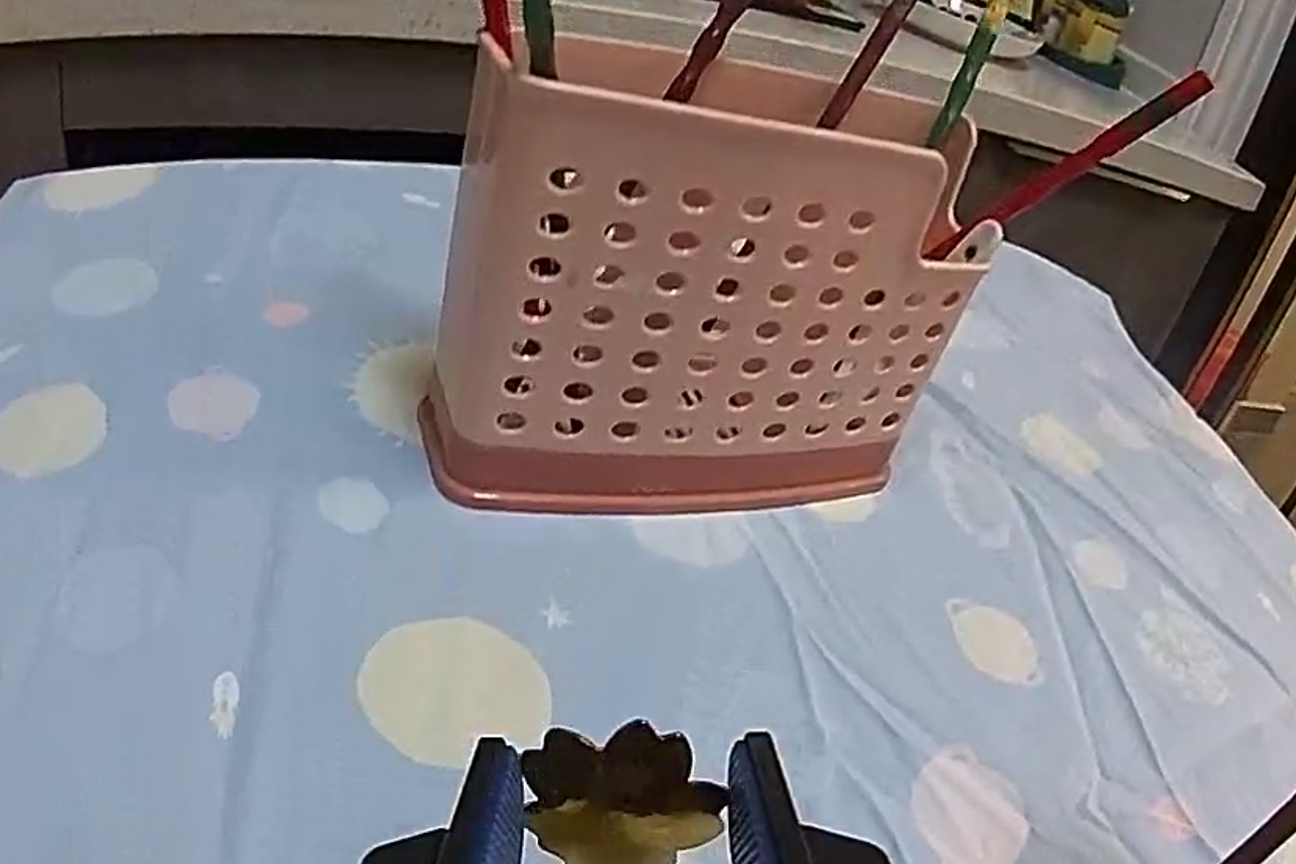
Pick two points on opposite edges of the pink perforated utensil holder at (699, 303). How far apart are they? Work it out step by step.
Physical span: about 15.7 cm
Opposite edges: (676, 509), (748, 63)
Span in pixels = sqrt((748 - 676)^2 + (509 - 63)^2) = 452 px
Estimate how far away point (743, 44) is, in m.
0.699
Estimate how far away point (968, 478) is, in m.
0.396
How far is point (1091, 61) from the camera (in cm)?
103.5
